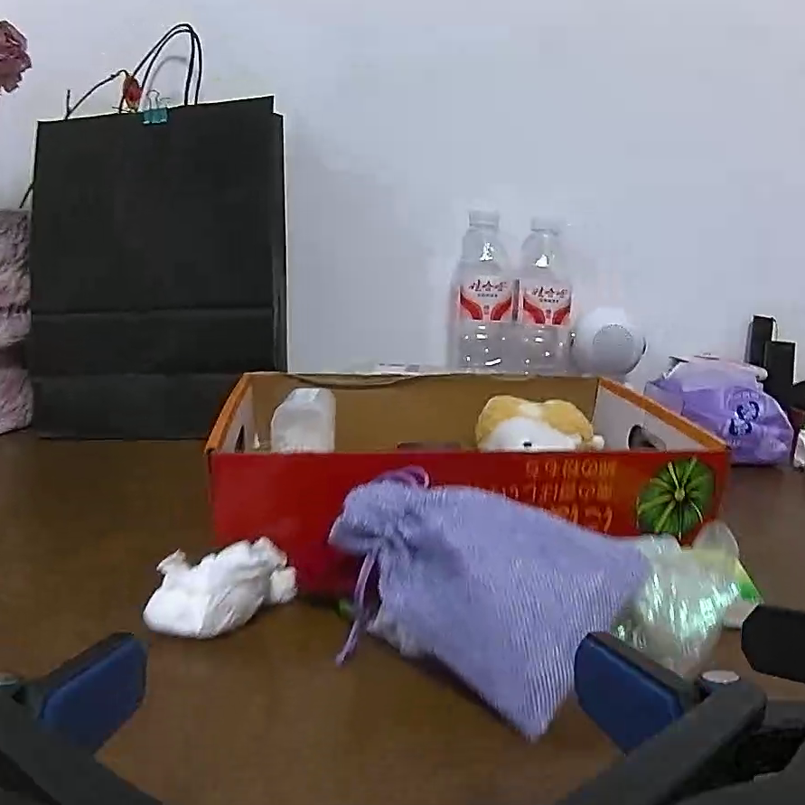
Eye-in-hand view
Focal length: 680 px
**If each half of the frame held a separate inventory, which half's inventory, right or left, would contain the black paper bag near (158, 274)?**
left

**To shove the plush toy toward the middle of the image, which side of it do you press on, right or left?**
right

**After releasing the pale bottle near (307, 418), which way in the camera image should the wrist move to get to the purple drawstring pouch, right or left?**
right

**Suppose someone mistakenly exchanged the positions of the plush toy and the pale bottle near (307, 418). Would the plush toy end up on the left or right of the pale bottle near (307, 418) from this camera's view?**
left

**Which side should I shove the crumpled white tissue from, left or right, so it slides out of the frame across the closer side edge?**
right

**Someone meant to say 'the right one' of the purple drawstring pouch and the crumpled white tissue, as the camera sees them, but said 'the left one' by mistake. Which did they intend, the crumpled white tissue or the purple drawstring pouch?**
the purple drawstring pouch

